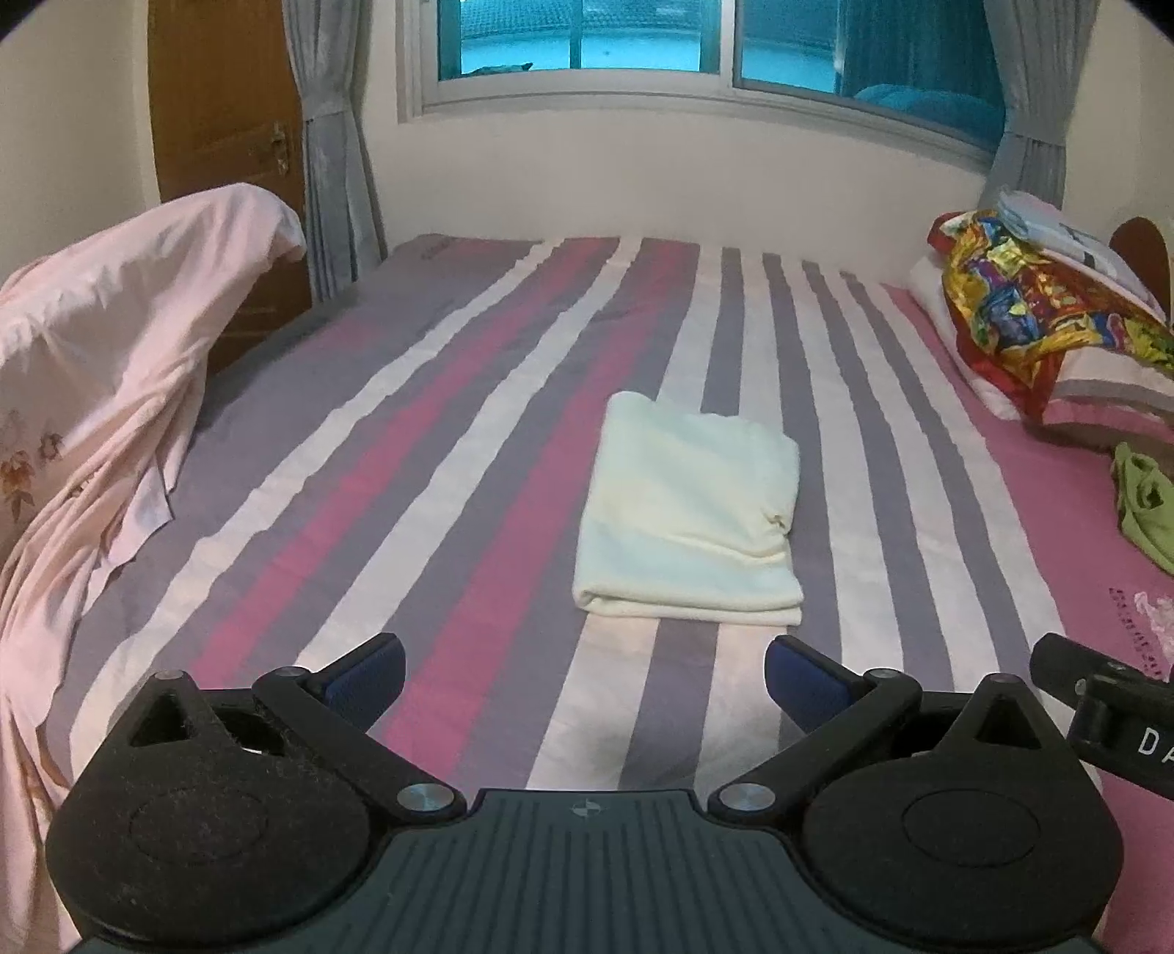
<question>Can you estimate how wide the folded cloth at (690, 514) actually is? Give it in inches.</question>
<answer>7.3</answer>
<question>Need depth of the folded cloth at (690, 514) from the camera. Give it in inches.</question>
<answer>18.6</answer>
